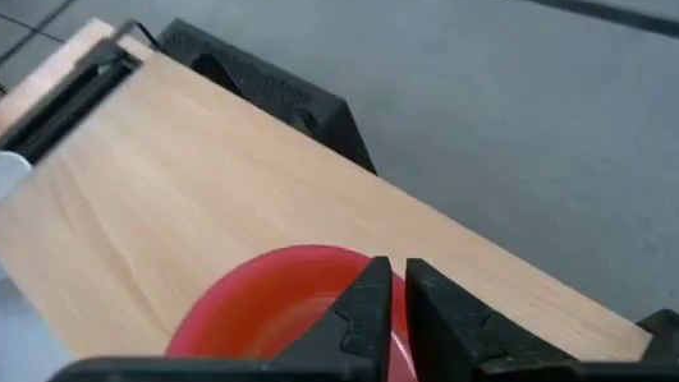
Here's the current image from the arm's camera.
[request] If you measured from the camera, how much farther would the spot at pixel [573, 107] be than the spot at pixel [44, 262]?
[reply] about 1012 millimeters
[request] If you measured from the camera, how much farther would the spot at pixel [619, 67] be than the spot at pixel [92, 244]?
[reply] about 1048 millimeters
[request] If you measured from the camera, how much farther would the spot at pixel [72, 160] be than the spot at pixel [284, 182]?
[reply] about 73 millimeters
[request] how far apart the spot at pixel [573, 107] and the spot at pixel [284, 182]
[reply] about 1344 millimeters
